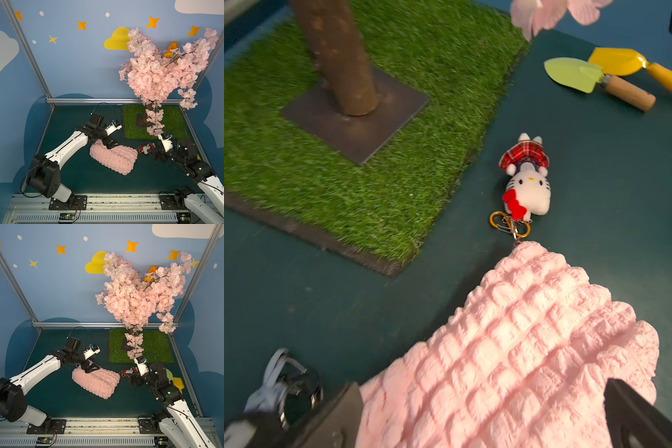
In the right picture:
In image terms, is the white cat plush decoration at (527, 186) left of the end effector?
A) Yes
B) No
B)

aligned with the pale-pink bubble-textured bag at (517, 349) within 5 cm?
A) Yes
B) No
B)

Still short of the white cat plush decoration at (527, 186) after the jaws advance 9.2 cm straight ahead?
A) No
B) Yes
B)

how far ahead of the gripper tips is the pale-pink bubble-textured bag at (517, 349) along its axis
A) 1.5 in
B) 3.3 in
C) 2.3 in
B)

